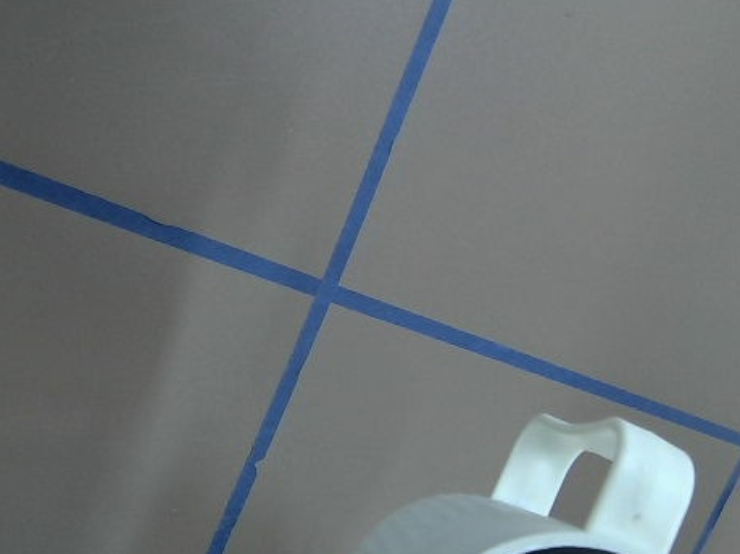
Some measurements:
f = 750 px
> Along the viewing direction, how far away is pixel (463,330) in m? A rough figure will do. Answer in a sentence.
It's roughly 0.44 m from the lens.
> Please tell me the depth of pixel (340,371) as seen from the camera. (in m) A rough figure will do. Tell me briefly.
Close to 0.41 m.
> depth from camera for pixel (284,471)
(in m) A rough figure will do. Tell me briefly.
0.41 m.
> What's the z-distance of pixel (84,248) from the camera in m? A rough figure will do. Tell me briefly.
Roughly 0.34 m from the viewpoint.
